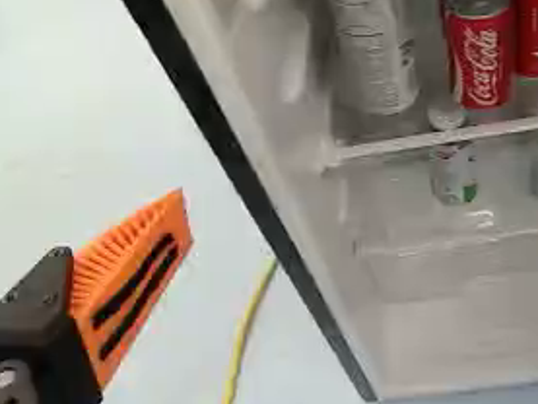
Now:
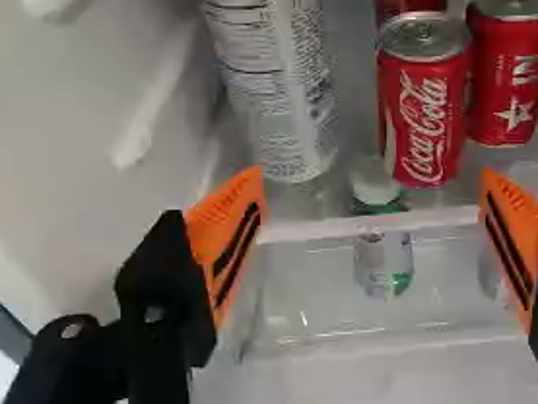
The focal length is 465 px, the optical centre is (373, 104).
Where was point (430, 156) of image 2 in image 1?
[488, 85]
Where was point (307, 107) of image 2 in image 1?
[400, 58]
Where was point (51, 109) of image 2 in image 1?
[265, 64]
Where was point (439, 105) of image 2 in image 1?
[493, 48]
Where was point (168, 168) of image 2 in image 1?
[309, 106]
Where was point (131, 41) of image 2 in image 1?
[284, 22]
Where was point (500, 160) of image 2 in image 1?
out of view
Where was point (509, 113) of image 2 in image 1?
out of view
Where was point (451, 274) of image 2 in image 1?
[508, 186]
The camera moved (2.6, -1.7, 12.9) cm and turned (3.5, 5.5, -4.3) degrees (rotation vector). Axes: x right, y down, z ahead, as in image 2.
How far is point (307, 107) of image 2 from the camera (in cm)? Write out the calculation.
In image 1: (400, 58)
Lens distortion: small
Corrected for the turn = (400, 58) rotated by (-3.5, -5.5, 4.3) degrees = (358, 87)
Parallax in x = 358 − 307 = 51 px
Pixels from centre = 358 − 373 = -15 px
Depth = (focal length × move right − pixels from centre × move ahead) ÷ parallax = (465 × 2.6 − (-15) × 12.9) ÷ 51 = (1209 − (-193.5)) ÷ 51 = 1402.5 ÷ 51 = 27.5 cm
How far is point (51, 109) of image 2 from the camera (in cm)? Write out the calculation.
In image 1: (265, 64)
Lens distortion: small
Corrected for the turn = (265, 64) rotated by (-3.5, -5.5, 4.3) degrees = (220, 82)
Parallax in x = 220 − 51 = 169 px
Pixels from centre = 220 − 373 = -153 px
Depth = (focal length × move right − pixels from centre × move ahead) ÷ parallax = (465 × 2.6 − (-153) × 12.9) ÷ 169 = (1209 − (-1973.7)) ÷ 169 = 3182.7 ÷ 169 = 18.8 cm
